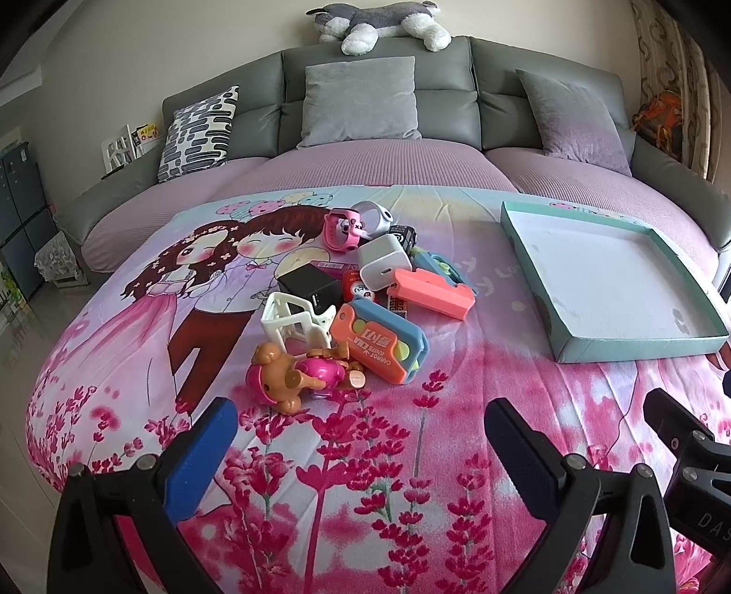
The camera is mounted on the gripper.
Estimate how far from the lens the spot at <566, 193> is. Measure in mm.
Approximately 496 millimeters.
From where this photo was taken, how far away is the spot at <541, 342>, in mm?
Approximately 203 millimeters.
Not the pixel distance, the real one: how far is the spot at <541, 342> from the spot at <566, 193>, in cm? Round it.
Approximately 50 centimeters.
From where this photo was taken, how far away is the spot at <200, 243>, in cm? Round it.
Approximately 38 centimeters.
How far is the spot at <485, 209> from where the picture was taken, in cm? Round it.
Approximately 38 centimeters.
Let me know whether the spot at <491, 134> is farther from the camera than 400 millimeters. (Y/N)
Y.
